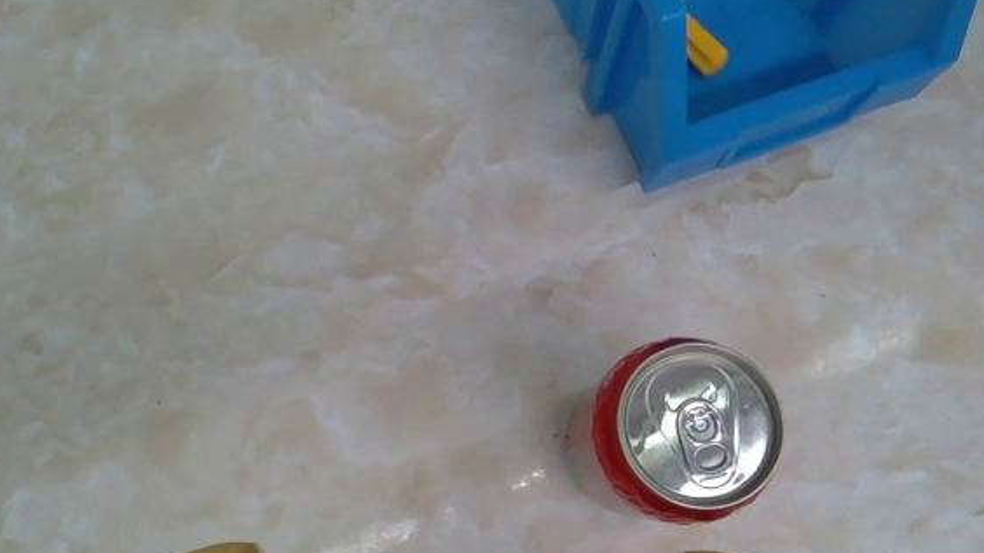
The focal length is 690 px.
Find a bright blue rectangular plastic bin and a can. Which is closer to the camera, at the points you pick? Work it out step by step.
Bright blue rectangular plastic bin: at (838, 7), depth ≈ 36.1 cm
Can: at (676, 440), depth ≈ 22.4 cm
Depths: 22.4 < 36.1
Answer: can
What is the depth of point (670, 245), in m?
0.359
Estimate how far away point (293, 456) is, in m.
0.338
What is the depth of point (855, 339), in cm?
34.5
